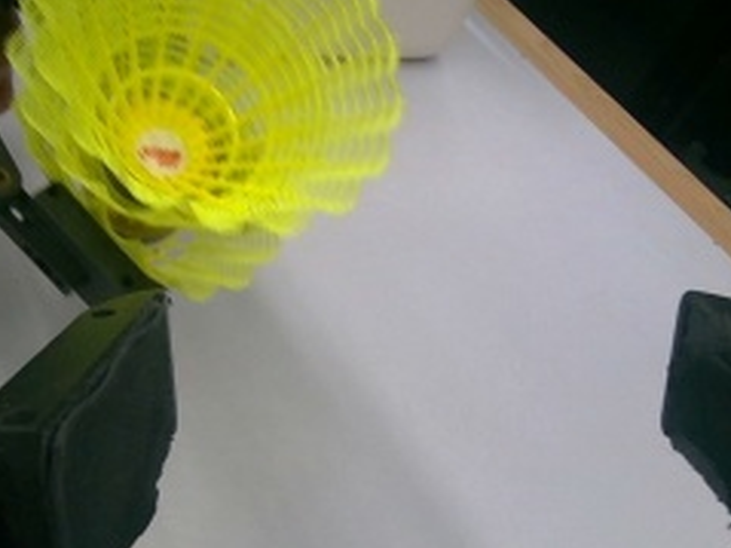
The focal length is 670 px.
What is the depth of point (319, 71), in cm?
18.2
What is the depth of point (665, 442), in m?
0.295
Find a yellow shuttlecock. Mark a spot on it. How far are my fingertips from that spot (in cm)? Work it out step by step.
Where the fingertips would meet: pixel (415, 323), depth ≈ 11.2 cm
Yellow shuttlecock: pixel (203, 56), depth ≈ 18.4 cm
Forward = object depth - fingertip depth = 18.4 - 11.2 = 7.2 cm
Right of the fingertips ≈ -5.3 cm
Down from the fingertips ≈ -6.9 cm
Straight-line distance = √(forward² + right² + down²) = √(7.2² + (-5.3)² + (-6.9)²) = 11.3 cm
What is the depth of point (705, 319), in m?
0.087
